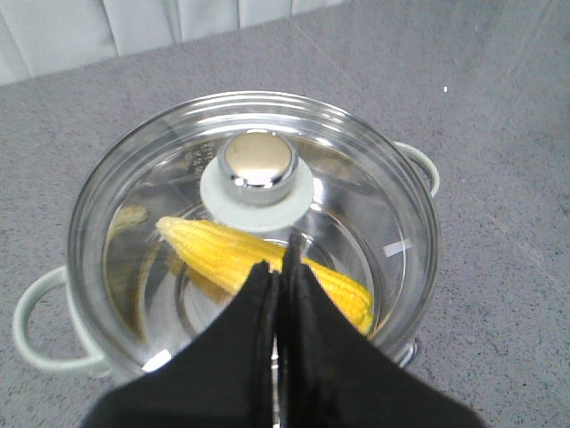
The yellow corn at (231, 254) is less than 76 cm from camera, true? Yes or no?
yes
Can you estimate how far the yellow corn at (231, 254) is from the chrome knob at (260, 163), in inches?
4.3 in
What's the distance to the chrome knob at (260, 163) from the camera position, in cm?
24.5 cm
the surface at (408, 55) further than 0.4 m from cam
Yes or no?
yes
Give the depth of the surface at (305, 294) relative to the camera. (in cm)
10.1 cm
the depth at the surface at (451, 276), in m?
0.427 m
